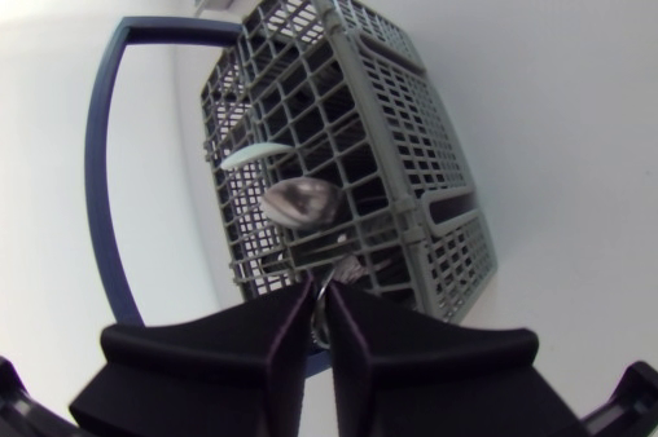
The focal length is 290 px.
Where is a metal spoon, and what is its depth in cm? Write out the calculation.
Location: (302, 199)
Endpoints: (293, 227), (306, 177)
Size in pixels = √((306 − 293)² + (227 − 177)²) = 52 px
Real size ≈ 2.2 cm
Depth = focal length × real size / size in pixels = 290 × 2.2 / 52 = 12.3 cm
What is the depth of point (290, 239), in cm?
15.6
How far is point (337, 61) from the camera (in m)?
0.129
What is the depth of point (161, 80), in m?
0.622
